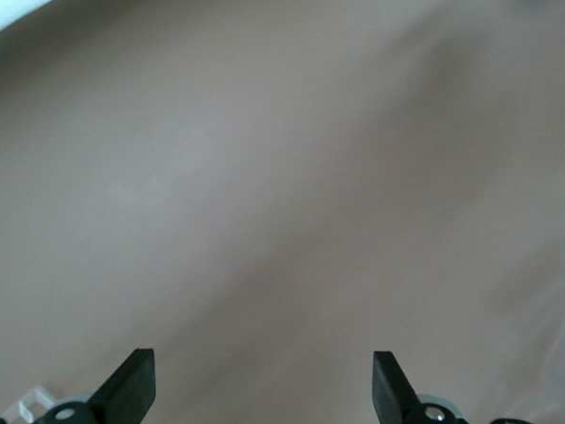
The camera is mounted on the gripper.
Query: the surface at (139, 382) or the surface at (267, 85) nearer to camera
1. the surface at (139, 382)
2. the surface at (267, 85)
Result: 1
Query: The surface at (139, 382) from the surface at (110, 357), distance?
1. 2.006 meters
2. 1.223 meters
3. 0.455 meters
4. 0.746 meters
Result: 3
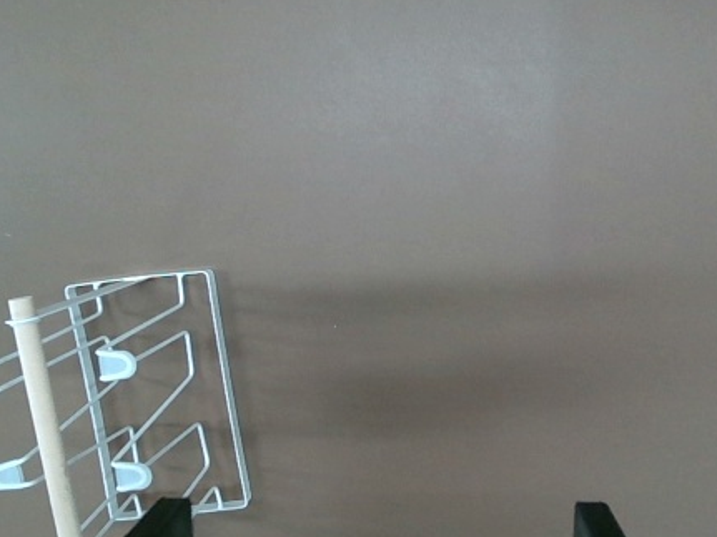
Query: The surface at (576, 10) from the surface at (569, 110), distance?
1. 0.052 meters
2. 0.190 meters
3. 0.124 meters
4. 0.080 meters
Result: 4
